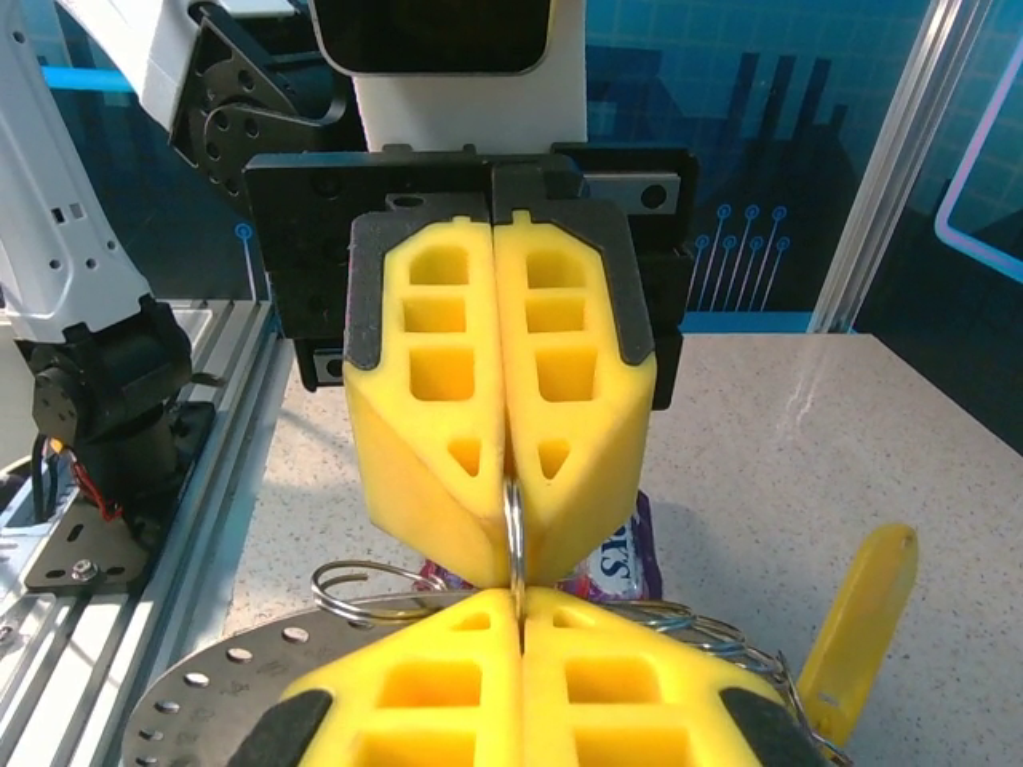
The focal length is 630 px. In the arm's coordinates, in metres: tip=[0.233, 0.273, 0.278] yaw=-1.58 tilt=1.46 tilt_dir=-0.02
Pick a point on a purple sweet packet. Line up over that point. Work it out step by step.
Purple sweet packet: at (619, 571)
Going straight down, the gripper lands at: (523, 622)
Error right in the image ~ 0.091 m
Error up in the image ~ 0.220 m
Image right, in the arm's axes = (cos(yaw), sin(yaw)) = (cos(-1.58), sin(-1.58)) = (-0.009, -1.000)
Image up, in the arm's axes = (-sin(yaw), cos(yaw)) = (1.000, -0.009)
Move = error right * image right + error up * image up = 0.091 * (-0.009, -1.000) + 0.220 * (1.000, -0.009) = (0.219, -0.093) m
Goal = tip + move = (0.233, 0.273) + (0.219, -0.093) = (0.452, 0.180) m
Length of the move = sqrt(0.219**2 + (-0.093)**2) = 0.238 m
Already lined up (within 0.02 m)? 0.238 >= 0.02, so no
